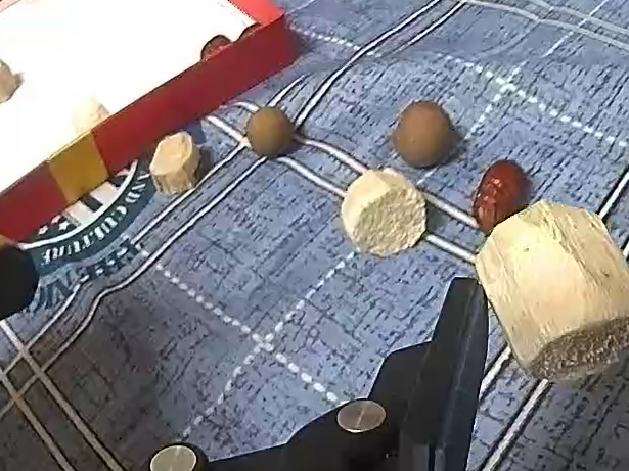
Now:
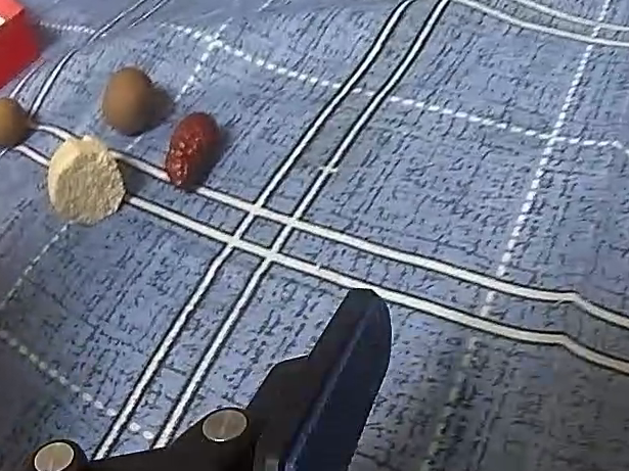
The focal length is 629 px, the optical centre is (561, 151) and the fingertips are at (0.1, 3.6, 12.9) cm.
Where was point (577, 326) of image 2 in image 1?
out of view
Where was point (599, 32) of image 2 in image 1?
out of view
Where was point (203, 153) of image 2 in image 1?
[511, 202]
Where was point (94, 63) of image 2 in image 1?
[371, 85]
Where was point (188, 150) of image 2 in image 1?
[500, 198]
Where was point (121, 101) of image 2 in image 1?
[418, 135]
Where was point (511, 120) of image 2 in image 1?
out of view
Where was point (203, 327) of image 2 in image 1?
[520, 377]
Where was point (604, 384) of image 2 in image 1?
out of view
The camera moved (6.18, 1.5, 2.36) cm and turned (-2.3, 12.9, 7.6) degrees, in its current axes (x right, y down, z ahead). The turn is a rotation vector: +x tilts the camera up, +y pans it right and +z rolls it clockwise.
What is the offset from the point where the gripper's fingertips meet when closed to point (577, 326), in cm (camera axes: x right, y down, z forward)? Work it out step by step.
Match in image 1: out of view, so can't triangulate
Estimated depth ≈ 17.9 cm
Right of the camera = (x − centre x) × depth / focal length = (577 − 561) × 17.9 / 629 = 0.5 cm
Down from the camera = (y − centre y) × depth / focal length = (326 − 151) × 17.9 / 629 = 5.0 cm
From the fingertips = (right, down, depth) − fingertips = (0.5, 5.0, 17.9) − (0.1, 3.6, 12.9) = (0.4, 1.4, 5.0) cm
Would the fingertips close on that exact spot? no
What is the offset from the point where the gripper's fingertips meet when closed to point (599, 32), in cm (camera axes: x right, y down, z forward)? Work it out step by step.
Match in image 1: out of view, so can't triangulate
Estimated depth ≈ 29.2 cm
Right of the camera = (x − centre x) × depth / focal length = (599 − 561) × 29.2 / 629 = 1.8 cm
Down from the camera = (y − centre y) × depth / focal length = (32 − 151) × 29.2 / 629 = -5.5 cm
From the fingertips = (right, down, depth) − fingertips = (1.8, -5.5, 29.2) − (0.1, 3.6, 12.9) = (1.7, -9.1, 16.3) cm
Would the fingertips close on that exact spot? no
